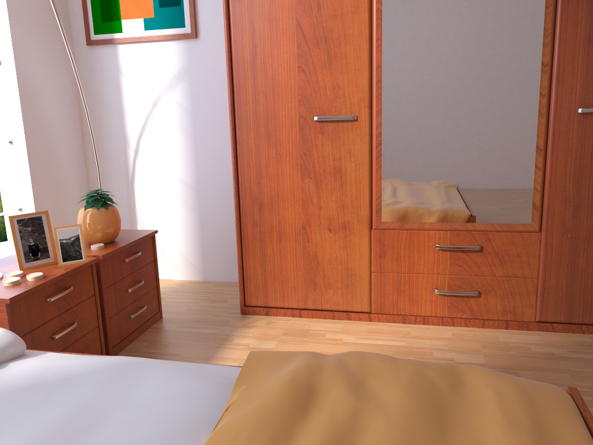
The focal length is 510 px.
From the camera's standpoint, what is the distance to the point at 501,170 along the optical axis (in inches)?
80.9

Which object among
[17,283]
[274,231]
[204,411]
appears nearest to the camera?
[204,411]

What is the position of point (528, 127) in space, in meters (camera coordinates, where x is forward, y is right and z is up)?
(2.00, 0.90, 0.37)

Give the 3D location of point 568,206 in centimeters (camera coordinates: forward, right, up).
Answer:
(203, 108, 6)

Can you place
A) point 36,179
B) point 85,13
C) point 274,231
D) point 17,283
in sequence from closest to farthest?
point 17,283 < point 274,231 < point 36,179 < point 85,13

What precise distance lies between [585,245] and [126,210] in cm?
234

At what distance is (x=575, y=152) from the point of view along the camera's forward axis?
6.52 feet

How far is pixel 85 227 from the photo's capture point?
2.06 metres

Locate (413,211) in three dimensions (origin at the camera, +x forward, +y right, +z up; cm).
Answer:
(217, 49, 5)

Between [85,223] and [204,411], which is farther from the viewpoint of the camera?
[85,223]

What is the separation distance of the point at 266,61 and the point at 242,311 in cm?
114

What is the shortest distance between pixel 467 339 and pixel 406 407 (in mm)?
1189

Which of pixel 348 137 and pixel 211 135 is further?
pixel 211 135

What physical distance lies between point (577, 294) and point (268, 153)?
55.4 inches

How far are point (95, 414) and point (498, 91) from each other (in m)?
1.77

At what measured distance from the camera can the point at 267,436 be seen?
942mm

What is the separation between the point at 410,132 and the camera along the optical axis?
6.90 feet

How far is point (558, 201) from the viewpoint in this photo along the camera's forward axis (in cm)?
204

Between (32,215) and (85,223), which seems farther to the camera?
(85,223)

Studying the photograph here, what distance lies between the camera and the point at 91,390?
121cm

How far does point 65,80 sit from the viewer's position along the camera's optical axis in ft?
9.14

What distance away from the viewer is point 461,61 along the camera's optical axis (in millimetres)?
2004

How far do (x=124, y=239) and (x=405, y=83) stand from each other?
1.33 metres
